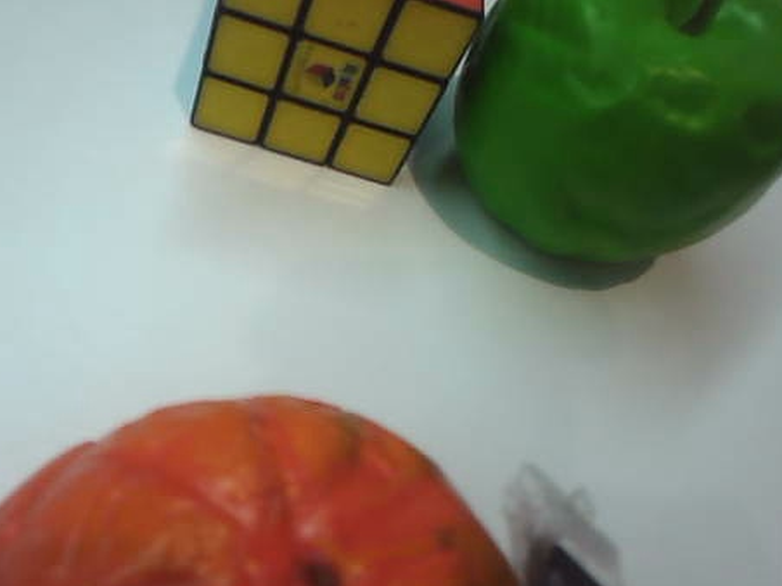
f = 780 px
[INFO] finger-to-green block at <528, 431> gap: not in frame
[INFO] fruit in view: Y
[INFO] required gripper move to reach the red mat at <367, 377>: not in view
